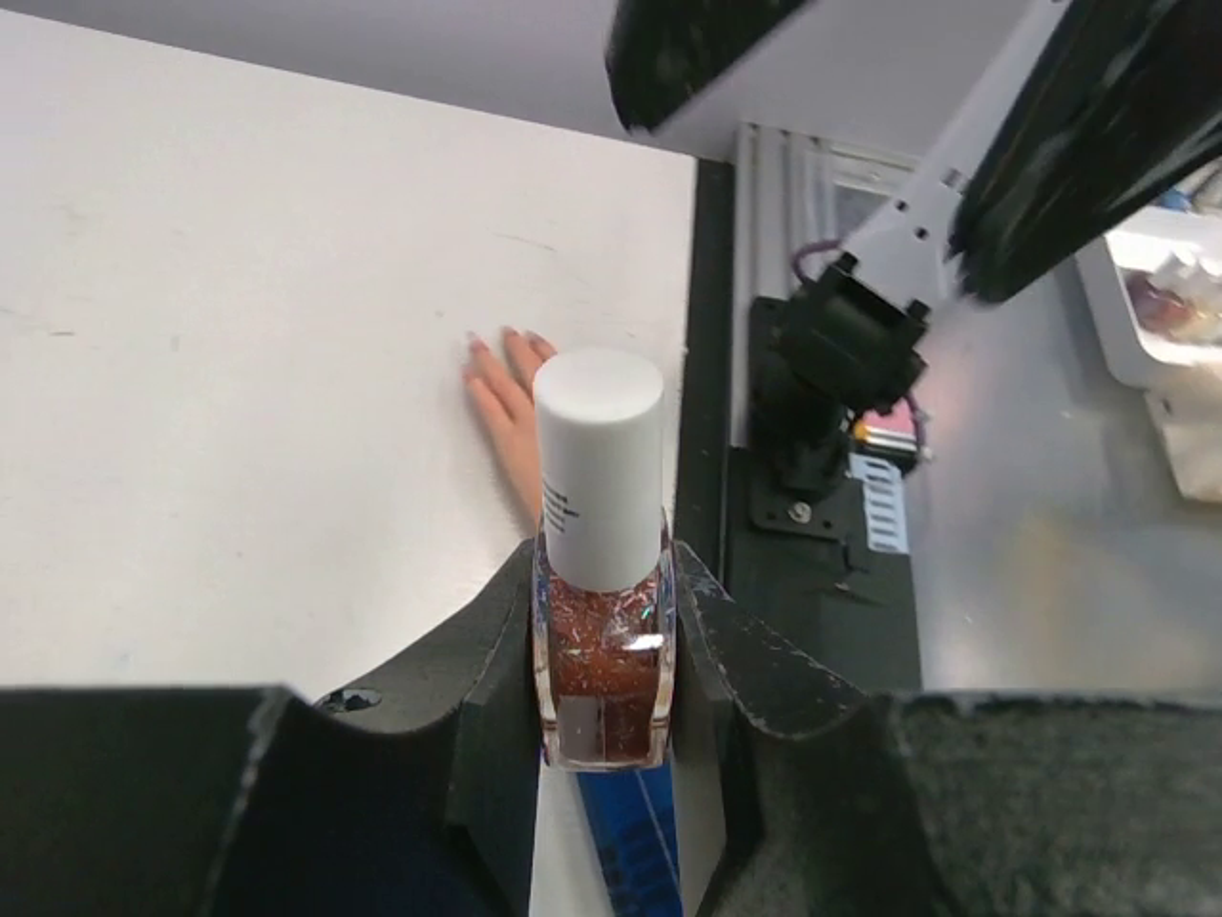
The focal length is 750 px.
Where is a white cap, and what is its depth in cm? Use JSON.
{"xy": [596, 396], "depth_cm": 9.0}
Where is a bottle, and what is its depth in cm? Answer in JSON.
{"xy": [604, 564], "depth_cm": 10.3}
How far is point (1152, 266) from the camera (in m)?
0.65
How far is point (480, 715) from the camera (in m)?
0.07
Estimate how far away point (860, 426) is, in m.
0.55
